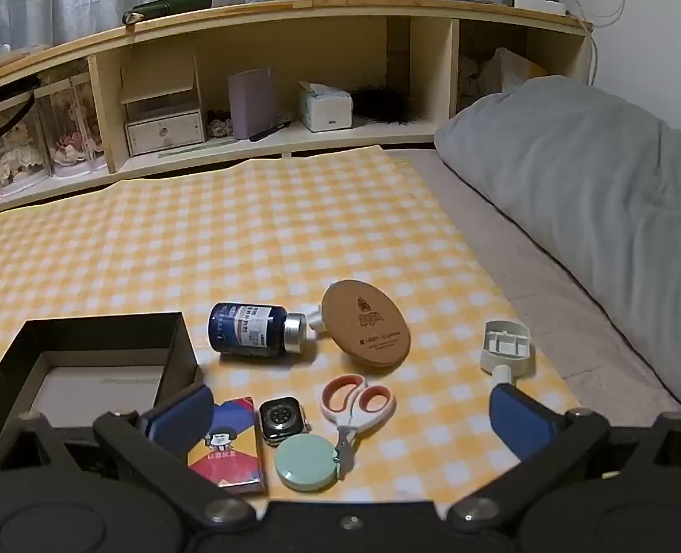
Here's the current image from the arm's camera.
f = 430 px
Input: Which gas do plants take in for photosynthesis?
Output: Carbon dioxide
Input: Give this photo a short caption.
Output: Small items on a yellow checked cloth
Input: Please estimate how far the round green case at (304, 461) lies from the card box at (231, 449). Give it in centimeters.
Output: Approximately 6.0 cm.
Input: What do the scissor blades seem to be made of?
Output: Metal
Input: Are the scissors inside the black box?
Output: No, they're outside it.
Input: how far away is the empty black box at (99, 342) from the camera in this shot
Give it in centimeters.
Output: Approximately 39.4 cm.
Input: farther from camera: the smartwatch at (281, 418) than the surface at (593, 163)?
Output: No.
